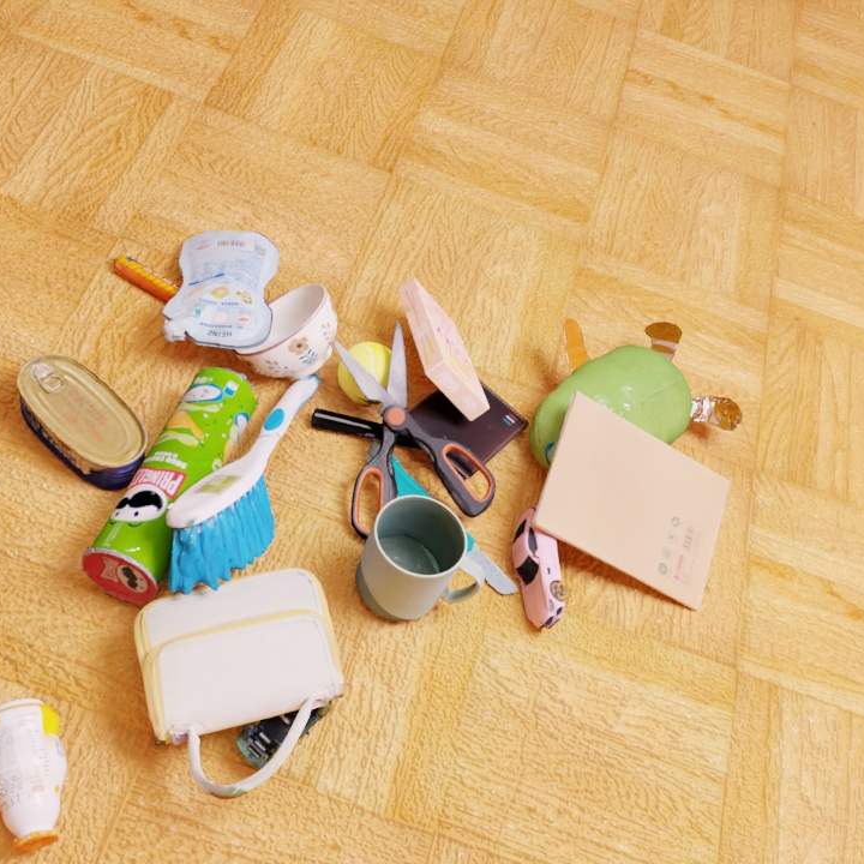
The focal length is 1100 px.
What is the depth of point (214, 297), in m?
1.125
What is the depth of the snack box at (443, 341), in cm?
114.6
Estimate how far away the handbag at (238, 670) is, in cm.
90.2
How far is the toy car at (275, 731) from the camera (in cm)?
93.2
